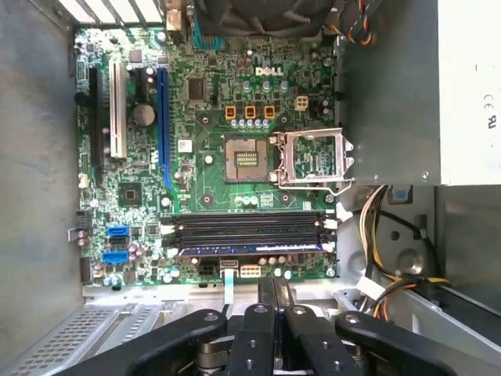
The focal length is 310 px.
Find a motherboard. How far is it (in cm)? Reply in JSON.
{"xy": [211, 145], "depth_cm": 29.4}
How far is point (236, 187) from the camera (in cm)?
29.6
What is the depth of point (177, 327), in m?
0.100
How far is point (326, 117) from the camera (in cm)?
29.8
